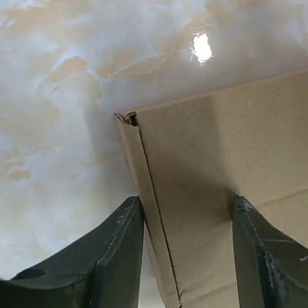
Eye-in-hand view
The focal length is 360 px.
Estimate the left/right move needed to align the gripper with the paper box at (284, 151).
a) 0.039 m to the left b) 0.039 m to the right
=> b
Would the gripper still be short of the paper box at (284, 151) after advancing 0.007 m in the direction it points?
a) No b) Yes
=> b
